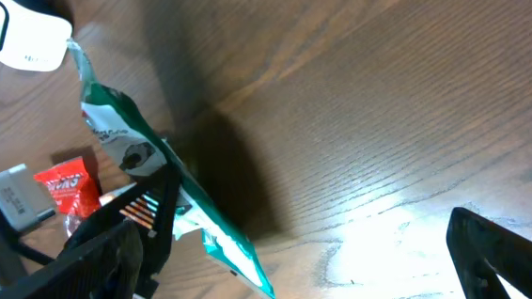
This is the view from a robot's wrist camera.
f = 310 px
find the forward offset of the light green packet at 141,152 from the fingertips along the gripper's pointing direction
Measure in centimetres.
15.8
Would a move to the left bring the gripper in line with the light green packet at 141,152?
yes
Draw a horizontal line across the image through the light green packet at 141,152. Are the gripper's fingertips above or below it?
below
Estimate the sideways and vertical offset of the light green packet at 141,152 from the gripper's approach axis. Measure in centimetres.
12.6 to the left, 5.7 down
